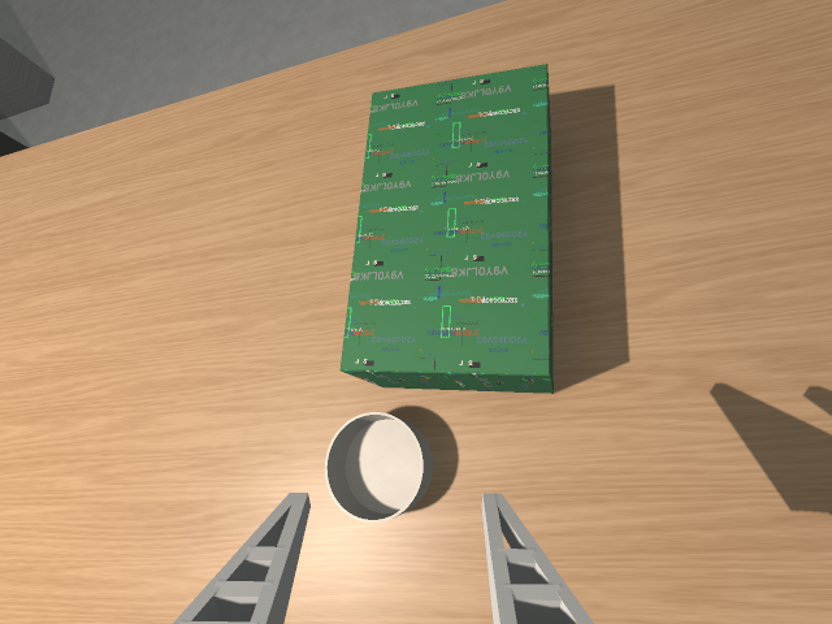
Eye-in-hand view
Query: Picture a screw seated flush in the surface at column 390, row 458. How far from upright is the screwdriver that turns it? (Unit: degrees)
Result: 0°
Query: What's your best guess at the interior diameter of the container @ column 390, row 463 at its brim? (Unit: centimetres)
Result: 6.7 cm
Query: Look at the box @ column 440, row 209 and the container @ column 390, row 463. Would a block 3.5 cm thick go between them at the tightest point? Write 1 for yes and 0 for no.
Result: 0
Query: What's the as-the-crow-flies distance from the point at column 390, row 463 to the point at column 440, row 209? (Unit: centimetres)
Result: 18.1 cm
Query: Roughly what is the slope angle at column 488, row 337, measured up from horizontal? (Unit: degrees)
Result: 0°
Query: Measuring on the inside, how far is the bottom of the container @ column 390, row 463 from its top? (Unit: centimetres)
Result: 2.6 cm
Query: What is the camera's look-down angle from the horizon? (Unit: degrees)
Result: 66°
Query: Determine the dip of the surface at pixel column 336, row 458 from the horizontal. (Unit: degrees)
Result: 87°
